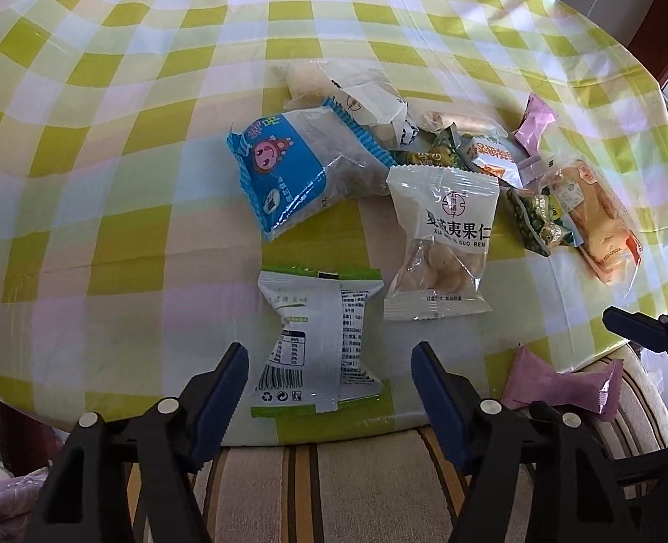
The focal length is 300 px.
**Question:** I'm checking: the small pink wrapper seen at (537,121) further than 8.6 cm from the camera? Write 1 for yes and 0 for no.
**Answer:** 1

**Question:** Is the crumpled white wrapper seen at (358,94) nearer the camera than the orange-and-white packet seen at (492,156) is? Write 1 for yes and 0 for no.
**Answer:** 1

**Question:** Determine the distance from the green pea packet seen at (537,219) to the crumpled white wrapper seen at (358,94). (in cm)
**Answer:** 13.6 cm

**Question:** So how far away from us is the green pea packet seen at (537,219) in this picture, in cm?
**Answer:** 15.8 cm

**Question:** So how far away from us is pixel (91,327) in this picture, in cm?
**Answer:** 12.5 cm

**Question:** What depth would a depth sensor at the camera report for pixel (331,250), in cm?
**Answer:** 15.7 cm

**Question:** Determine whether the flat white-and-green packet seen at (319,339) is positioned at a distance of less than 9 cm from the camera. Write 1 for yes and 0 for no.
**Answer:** 0

